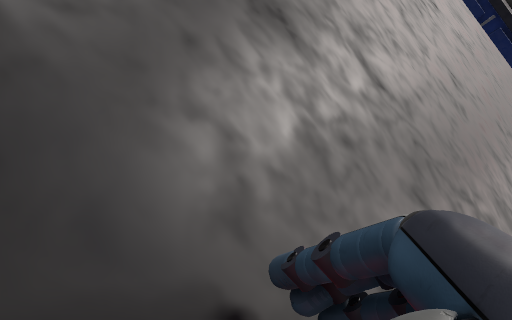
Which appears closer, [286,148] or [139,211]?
[139,211]

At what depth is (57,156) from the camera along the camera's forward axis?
15.5cm

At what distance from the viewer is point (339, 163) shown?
0.29 metres

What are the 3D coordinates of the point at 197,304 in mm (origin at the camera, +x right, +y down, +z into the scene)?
(-21, 52, 165)

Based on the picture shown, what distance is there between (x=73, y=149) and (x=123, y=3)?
3.68 inches

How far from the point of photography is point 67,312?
0.434 ft

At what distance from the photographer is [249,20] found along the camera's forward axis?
0.999ft

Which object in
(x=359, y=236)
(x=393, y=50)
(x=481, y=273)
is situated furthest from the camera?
(x=393, y=50)

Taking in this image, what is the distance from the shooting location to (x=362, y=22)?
1.595 ft

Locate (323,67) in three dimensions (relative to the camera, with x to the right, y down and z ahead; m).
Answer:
(0.052, -0.072, 0.353)

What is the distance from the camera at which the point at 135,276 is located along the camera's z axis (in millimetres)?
153

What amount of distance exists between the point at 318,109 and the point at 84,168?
0.611ft

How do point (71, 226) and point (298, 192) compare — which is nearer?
point (71, 226)

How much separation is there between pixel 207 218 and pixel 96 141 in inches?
2.12

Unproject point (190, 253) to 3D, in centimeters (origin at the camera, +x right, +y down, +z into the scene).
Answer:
(-2.5, 3.6, 17.4)

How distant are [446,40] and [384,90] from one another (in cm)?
43.8

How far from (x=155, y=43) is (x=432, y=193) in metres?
0.27

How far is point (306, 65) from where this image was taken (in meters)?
0.33

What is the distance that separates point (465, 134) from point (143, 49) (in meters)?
0.46

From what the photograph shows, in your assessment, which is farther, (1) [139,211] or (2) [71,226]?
(1) [139,211]

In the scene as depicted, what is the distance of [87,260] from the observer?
0.473ft

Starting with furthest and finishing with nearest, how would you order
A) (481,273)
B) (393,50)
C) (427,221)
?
(393,50)
(427,221)
(481,273)

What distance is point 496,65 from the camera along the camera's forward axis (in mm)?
1089
